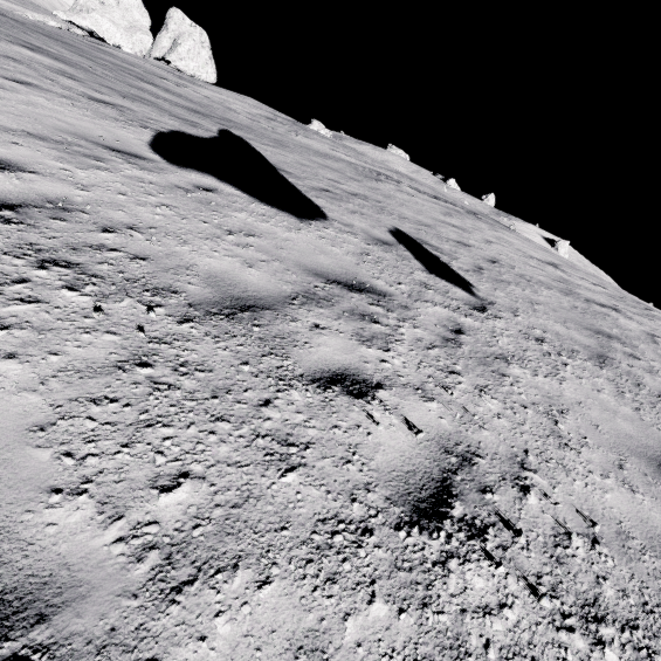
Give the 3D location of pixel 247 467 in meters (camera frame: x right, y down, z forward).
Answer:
(-0.44, 0.73, 2.05)

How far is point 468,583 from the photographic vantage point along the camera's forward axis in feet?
6.38

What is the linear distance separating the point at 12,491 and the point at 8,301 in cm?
137

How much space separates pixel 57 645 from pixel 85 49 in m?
18.0

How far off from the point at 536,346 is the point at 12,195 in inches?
246

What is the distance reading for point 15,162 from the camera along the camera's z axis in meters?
4.00

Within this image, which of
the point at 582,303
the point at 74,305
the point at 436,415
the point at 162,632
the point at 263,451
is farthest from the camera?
the point at 582,303

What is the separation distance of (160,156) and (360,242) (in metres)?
3.50

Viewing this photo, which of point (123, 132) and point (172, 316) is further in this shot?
point (123, 132)

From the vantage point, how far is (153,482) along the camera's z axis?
1809 millimetres

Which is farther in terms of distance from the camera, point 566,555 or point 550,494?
point 550,494

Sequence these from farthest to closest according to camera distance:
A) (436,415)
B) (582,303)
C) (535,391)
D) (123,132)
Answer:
(582,303) > (123,132) > (535,391) > (436,415)

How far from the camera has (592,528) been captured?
2.60 meters

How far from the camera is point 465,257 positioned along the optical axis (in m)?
8.53

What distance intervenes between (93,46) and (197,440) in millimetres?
19756

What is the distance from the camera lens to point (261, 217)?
548 cm

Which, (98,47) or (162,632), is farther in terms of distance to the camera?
(98,47)

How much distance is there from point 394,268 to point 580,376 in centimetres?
301

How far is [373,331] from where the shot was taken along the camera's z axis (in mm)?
3850

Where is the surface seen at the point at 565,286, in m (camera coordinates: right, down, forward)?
(6.79, -1.30, 10.44)

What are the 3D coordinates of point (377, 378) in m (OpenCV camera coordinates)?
(0.40, 0.40, 3.18)

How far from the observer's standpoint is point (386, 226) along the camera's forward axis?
8137 mm

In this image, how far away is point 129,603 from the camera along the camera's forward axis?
4.67ft
